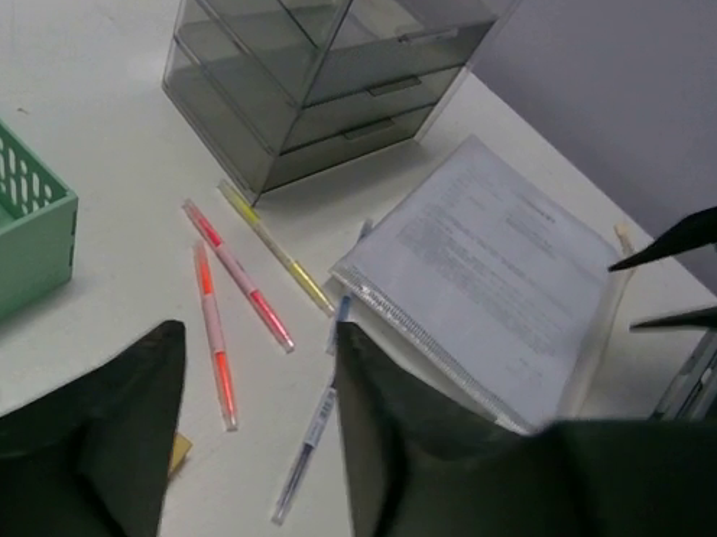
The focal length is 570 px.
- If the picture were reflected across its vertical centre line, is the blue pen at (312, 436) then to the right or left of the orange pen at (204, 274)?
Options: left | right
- left
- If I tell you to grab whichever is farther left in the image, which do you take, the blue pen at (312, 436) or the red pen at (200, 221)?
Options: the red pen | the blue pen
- the red pen
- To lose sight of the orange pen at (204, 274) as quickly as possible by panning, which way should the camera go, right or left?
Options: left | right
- right
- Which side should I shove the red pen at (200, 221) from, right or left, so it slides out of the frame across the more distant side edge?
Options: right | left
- left
